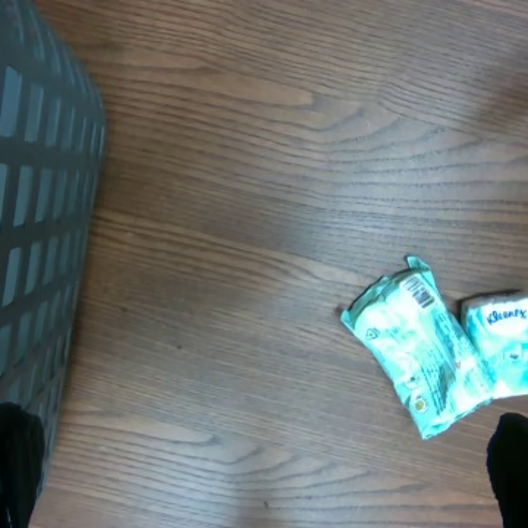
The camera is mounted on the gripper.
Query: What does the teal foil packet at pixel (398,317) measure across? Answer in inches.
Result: 2.6in.
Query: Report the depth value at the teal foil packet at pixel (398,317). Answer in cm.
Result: 35.7cm.
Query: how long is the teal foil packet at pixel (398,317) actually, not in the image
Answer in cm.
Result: 11.6cm.
